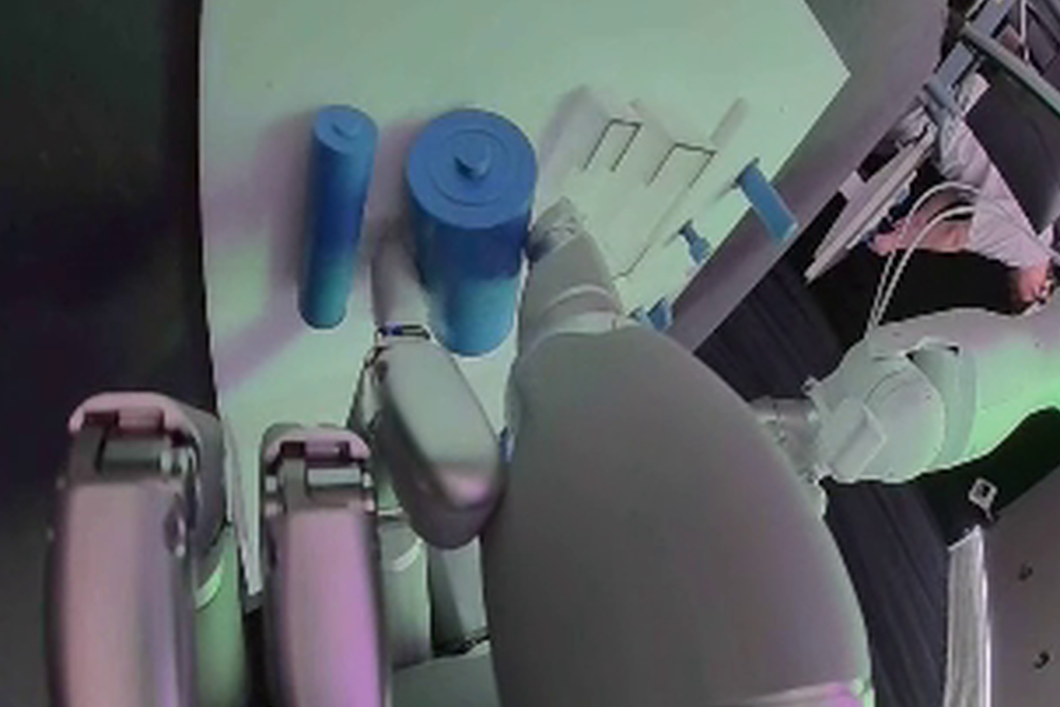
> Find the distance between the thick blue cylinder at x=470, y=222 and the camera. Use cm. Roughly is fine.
11
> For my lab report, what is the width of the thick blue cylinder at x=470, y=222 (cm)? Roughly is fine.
3
